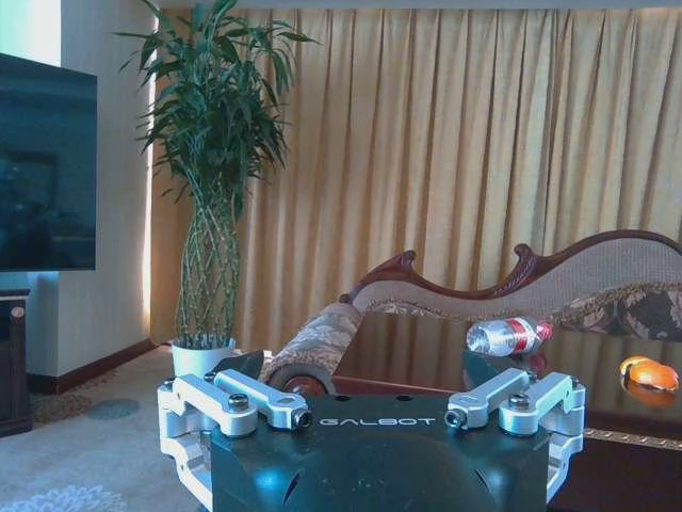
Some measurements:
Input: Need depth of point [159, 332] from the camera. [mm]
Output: 2960
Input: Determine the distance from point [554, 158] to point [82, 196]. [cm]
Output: 259.4
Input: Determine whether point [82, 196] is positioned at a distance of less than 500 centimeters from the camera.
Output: yep
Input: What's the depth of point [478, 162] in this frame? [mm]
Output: 2543
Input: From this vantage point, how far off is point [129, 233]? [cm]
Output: 269.5
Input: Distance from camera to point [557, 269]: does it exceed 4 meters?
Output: nope
